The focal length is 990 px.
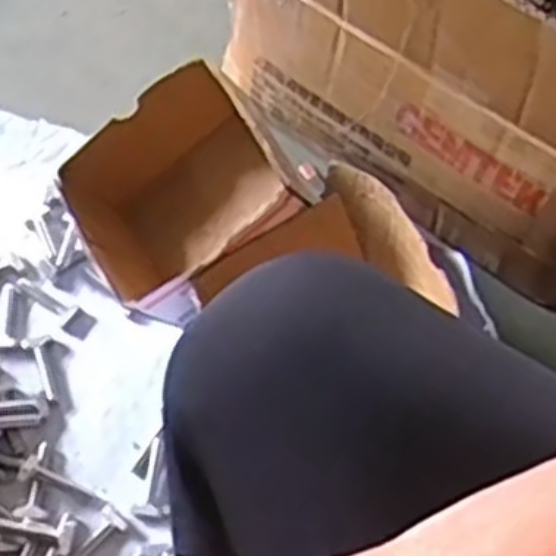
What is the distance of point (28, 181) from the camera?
0.818m

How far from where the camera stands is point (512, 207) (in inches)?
27.88

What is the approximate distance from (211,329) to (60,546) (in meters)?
0.351

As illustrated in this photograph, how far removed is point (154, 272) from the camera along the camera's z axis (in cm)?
78.0

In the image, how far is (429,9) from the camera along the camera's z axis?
0.615 m

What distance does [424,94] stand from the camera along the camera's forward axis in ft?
2.256

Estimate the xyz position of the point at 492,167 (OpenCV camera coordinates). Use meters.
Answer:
(0.152, -0.078, 0.692)

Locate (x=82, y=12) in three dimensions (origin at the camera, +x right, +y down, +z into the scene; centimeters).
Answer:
(-17.9, -24.5, 90.7)

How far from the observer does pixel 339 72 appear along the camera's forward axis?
0.735 meters

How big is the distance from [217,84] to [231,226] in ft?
0.374

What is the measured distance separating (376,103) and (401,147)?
0.040 metres

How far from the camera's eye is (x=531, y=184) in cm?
67.7

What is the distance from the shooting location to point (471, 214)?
0.744 m

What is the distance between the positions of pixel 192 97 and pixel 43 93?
7.93 inches

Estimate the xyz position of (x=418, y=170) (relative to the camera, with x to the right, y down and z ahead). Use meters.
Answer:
(0.108, -0.082, 0.747)

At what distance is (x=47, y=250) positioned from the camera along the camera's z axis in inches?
30.94

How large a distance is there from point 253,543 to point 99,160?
1.419ft

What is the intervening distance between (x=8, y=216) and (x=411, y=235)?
33.8 centimetres
